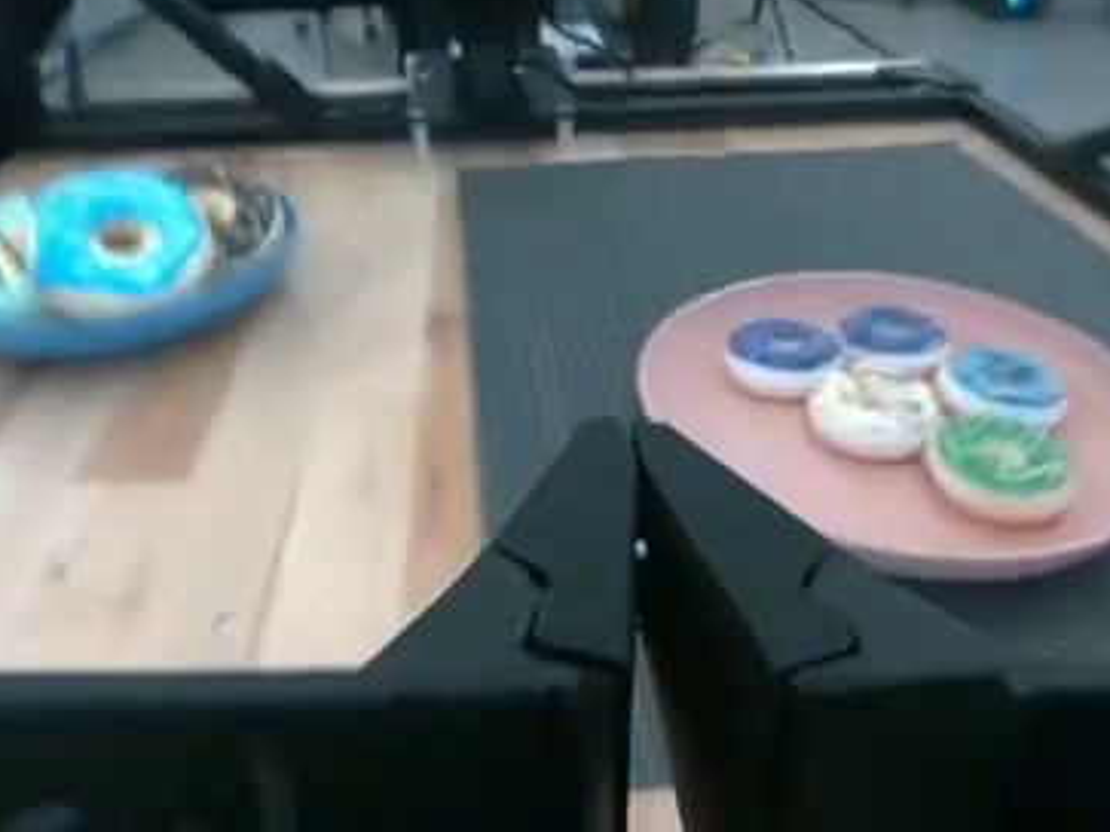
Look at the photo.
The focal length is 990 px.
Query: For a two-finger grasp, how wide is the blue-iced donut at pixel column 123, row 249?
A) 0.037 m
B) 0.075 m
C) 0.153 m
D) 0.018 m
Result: B) 0.075 m
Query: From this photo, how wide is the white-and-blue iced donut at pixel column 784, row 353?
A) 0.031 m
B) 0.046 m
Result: B) 0.046 m
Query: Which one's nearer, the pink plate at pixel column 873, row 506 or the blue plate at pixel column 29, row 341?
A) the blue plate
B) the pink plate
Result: B) the pink plate
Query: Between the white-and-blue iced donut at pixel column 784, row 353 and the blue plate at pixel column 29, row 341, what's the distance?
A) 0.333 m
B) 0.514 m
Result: A) 0.333 m
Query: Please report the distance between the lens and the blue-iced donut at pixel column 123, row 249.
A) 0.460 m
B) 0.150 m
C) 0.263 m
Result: A) 0.460 m
